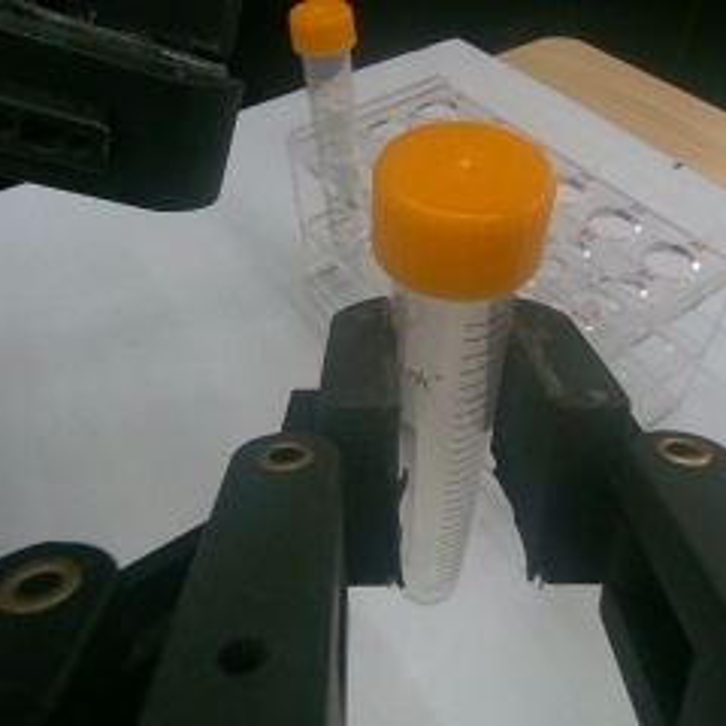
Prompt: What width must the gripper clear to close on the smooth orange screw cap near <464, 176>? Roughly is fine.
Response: 2 cm

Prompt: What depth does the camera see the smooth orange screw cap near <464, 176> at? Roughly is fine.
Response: 7 cm

